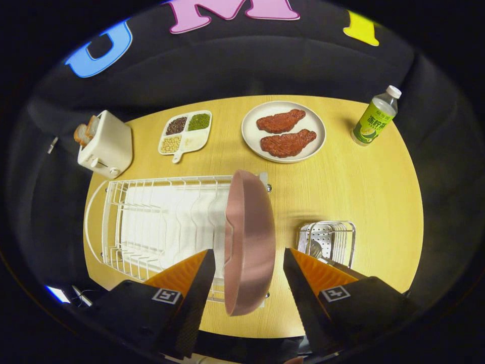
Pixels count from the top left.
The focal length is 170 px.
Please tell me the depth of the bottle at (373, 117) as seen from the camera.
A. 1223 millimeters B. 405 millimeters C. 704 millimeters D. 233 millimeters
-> D
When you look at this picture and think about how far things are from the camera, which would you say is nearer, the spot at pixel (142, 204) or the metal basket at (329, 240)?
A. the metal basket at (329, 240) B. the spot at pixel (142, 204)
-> A
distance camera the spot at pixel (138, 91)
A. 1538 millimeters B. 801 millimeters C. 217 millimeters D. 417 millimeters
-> D
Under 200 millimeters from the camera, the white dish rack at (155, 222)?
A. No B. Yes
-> A
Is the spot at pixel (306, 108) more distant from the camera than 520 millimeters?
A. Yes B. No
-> B
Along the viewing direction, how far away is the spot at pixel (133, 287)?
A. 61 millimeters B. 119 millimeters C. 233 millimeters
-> A
